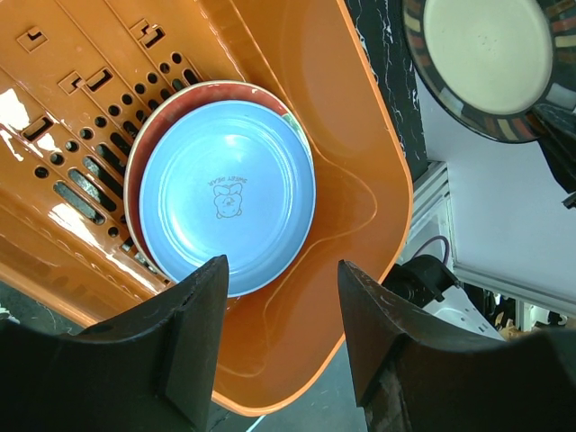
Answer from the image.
The blue plate at (229, 188) is the target. Which way does the bin at (76, 58) have to move in the image to reach it, right or left?
1) right
2) left
1
To head to the blue plate at (229, 188), should the bin at (76, 58) move down or up in the image?
1) up
2) down
2
With a forward move of 10 cm, do the fingertips end up short of where they'd be level with the blue plate at (229, 188)?
1) No
2) Yes
2
If the gripper travels 10 cm the way it's pointing, do its fingertips pass the point level with the bin at (76, 58)?
1) Yes
2) No
2
